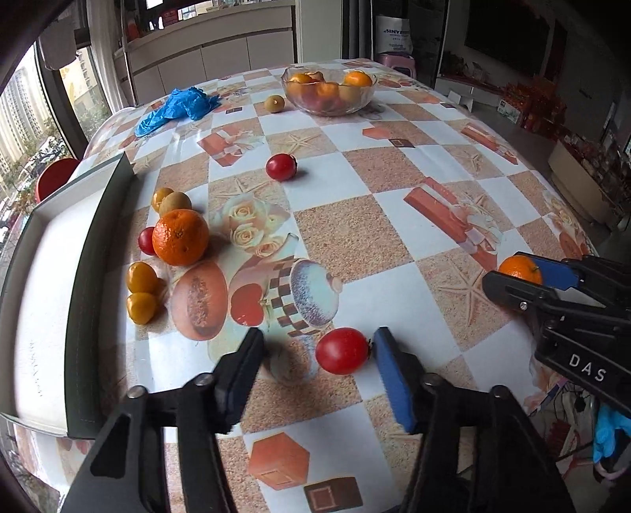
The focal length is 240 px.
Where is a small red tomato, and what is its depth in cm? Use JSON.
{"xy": [342, 349], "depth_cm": 10.3}
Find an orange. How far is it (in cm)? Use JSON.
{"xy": [180, 236], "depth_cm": 12.6}
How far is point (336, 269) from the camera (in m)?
0.15
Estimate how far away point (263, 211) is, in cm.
17.2
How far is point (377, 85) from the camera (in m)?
0.35
